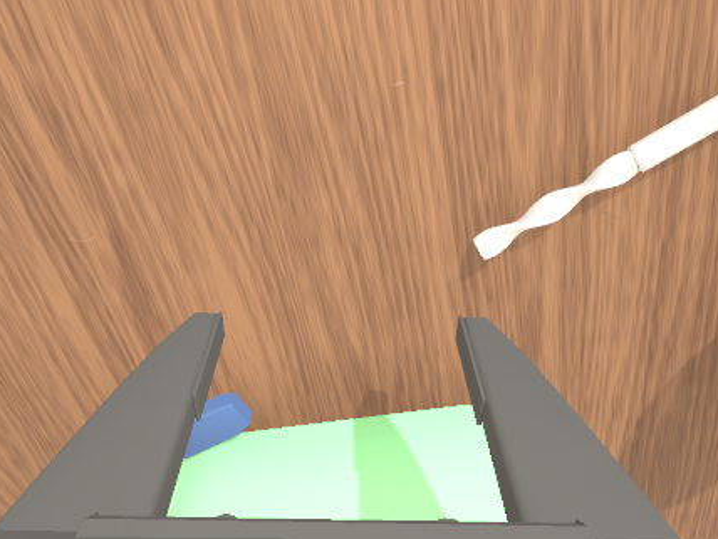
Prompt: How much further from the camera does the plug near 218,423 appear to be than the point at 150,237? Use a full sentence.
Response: Subtracting the depth of the point at 150,237 from that of the plug near 218,423 gives 1.2 in.

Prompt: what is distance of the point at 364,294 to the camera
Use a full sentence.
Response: The distance between the camera and the point at 364,294 comes out to 7.6 in.

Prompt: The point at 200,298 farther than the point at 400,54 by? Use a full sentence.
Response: The distance from the camera to the point at 200,298 exceeds that to the point at 400,54 by 1.4 in.

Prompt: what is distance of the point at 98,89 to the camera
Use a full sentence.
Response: The image puts the point at 98,89 at a depth of 6.0 in.

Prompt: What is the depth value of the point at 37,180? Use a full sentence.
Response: The camera is separated from the point at 37,180 by 6.5 in.

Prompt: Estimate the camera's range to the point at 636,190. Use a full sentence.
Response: In this image, the depth of the point at 636,190 is roughly 7.0 in.

